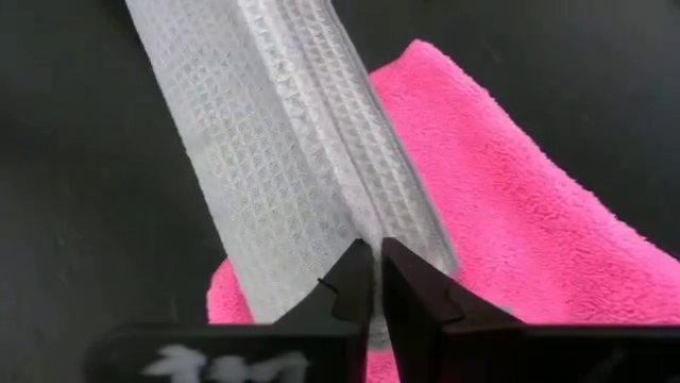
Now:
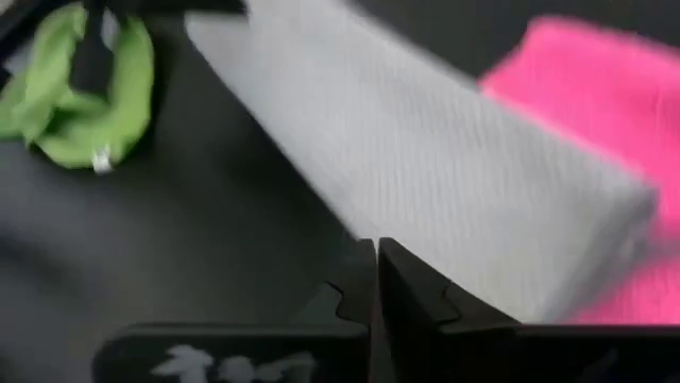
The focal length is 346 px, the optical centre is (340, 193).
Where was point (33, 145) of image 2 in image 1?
out of view
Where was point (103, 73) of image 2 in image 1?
out of view
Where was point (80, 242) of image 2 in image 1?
out of view
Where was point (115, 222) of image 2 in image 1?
out of view
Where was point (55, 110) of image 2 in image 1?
out of view
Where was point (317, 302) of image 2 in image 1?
on the gripper
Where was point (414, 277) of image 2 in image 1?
on the gripper
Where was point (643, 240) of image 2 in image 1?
hidden
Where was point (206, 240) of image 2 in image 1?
out of view
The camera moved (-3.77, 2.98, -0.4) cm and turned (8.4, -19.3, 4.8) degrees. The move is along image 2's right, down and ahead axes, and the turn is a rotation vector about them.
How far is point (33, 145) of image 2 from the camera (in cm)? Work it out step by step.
In image 1: out of view, so can't triangulate
Depth by eye ≈ 38.5 cm
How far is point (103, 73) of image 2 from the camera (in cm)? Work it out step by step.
In image 1: out of view, so can't triangulate
Depth by eye ≈ 21.2 cm
